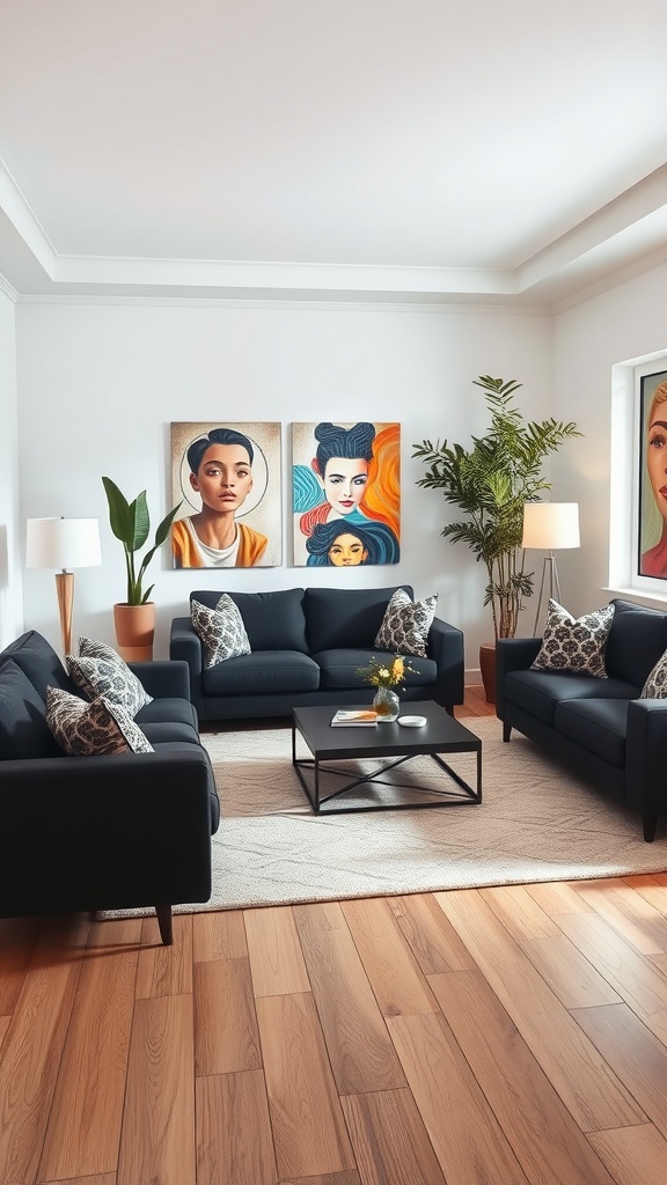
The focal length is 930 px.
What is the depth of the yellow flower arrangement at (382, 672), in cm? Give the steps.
Opposite edges: (358, 672), (412, 672)
Physical span ≈ 25.6 cm
Span in the image = 412 − 358 = 54 px
Depth = focal length × physical span / span in the image = 930 × 25.6 / 54 = 440.9 cm
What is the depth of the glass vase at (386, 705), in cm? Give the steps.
Opposite edges: (385, 688), (385, 723)
Physical span ≈ 16.5 cm
Span in the image = 723 − 688 = 35 px
Depth = focal length × physical span / span in the image = 930 × 16.5 / 35 = 438.4 cm
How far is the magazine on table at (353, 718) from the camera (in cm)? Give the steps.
Opposite edges: (331, 718), (377, 718)
Physical span ≈ 21.8 cm
Span in the image = 377 − 331 = 46 px
Depth = focal length × physical span / span in the image = 930 × 21.8 / 46 = 440.7 cm
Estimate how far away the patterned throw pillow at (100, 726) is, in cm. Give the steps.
Opposite edges: (46, 719), (147, 738)
Physical span ≈ 33.5 cm
Span in the image = √((147 − 46)² + (738 − 719)²) = 103 px
Depth = focal length × physical span / span in the image = 930 × 33.5 / 103 = 302.5 cm
